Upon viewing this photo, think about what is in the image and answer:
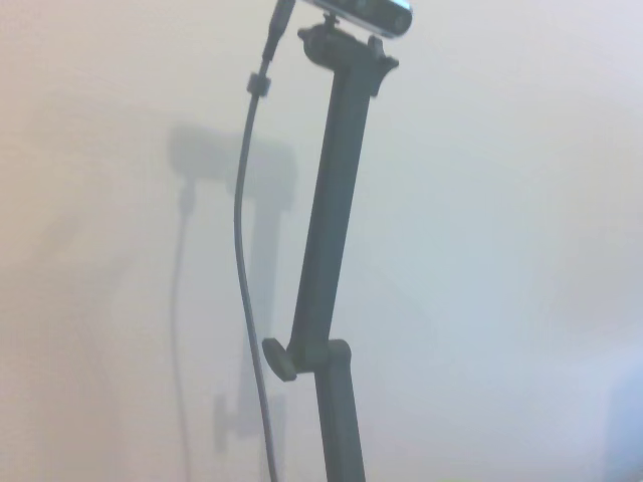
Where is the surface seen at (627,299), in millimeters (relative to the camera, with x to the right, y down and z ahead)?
(543, 98, 1103)

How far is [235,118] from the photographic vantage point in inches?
20.86

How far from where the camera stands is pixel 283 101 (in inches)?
22.09

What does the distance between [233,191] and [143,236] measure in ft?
0.294

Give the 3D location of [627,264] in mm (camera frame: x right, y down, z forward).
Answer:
(539, 35, 1094)

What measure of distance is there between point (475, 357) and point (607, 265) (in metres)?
0.388

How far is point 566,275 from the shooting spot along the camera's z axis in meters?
0.950

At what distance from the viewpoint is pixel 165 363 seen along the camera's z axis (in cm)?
50.3

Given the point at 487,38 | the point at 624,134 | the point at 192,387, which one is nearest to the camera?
the point at 192,387

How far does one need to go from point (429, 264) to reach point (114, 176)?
1.284ft

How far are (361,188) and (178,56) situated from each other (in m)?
0.234

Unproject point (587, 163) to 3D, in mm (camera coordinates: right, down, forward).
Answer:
(417, -128, 974)

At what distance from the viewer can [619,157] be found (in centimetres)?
104.7

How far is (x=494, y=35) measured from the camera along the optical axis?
2.562 feet

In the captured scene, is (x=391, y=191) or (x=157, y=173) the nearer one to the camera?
(x=157, y=173)

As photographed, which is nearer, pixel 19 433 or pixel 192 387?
pixel 19 433

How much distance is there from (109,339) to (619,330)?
92.2 centimetres

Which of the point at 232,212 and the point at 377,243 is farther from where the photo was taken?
the point at 377,243

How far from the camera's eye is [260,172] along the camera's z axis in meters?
0.550

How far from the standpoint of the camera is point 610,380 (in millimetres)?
1075

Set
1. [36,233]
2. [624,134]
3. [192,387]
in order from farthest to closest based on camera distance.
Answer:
[624,134] → [192,387] → [36,233]

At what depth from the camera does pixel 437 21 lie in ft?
2.314

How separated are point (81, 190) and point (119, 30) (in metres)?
0.122
